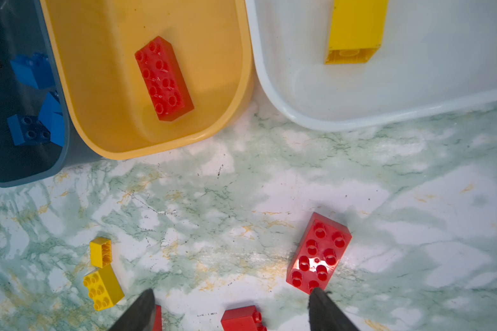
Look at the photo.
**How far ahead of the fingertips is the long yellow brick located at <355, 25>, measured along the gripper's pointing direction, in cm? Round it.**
Around 10 centimeters

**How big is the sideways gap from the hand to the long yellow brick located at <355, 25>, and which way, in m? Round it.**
Right by 0.08 meters

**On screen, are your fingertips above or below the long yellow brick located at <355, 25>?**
Below

